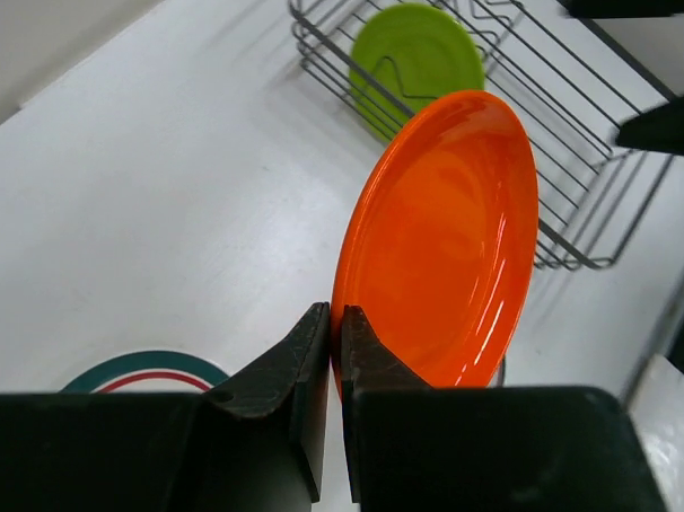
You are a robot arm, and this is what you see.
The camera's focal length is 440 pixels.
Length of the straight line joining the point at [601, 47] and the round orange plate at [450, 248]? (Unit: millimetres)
It comes to 640 mm.
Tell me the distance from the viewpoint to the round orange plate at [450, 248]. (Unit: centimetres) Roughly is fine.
That's 19 cm.
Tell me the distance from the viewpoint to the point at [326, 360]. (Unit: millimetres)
That's 123 mm.
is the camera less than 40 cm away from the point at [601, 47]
No
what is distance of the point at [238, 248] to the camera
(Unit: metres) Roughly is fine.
Maybe 0.45 m.
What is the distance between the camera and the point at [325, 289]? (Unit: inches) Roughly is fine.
It's about 18 in away.
